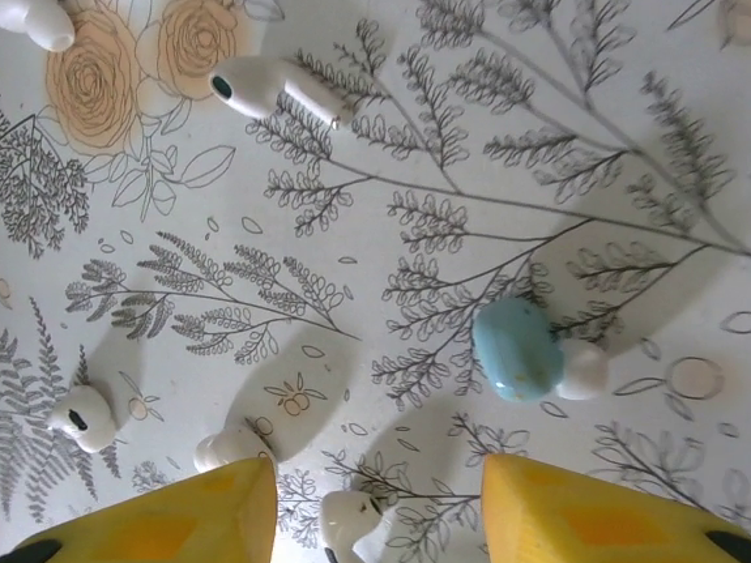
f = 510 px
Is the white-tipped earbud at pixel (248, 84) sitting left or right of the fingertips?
left
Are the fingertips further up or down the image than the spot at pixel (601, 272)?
down
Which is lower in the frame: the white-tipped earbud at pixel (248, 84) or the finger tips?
the finger tips
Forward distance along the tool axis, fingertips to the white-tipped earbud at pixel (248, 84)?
5.1cm
